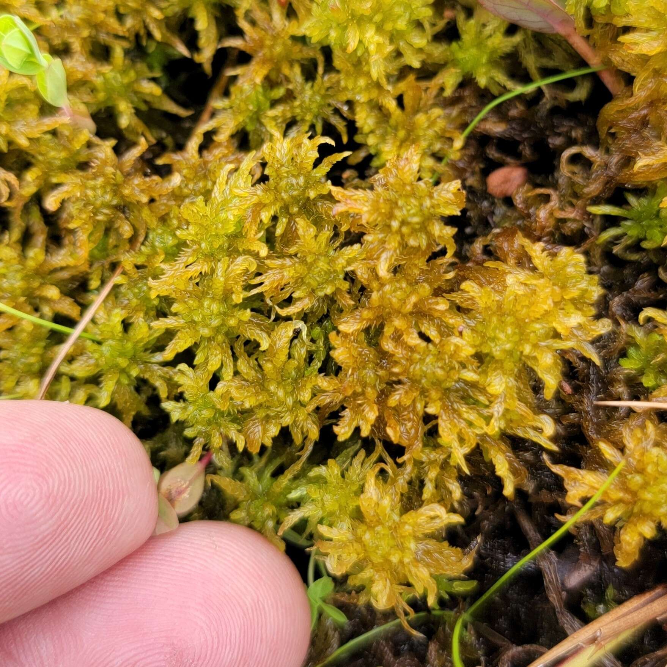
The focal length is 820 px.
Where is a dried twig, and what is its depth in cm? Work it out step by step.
Pixel: (77, 333)
Edges: (36, 396), (121, 264)
Apparent size = sqrt((121 - 36)^2 + (396 - 264)^2) = 157 px
Physical size ≈ 1.4 cm
Depth = focal length * physical size / apparent size = 820 * 1.4 / 157 = 7.3 cm
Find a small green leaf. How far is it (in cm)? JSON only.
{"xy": [53, 82], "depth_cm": 6.9}
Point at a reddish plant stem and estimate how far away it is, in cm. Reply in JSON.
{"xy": [593, 60], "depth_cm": 7.0}
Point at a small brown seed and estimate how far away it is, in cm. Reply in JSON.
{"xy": [505, 180], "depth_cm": 7.3}
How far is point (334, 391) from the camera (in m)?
0.07
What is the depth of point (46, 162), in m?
0.07
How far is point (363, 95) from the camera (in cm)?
7.3
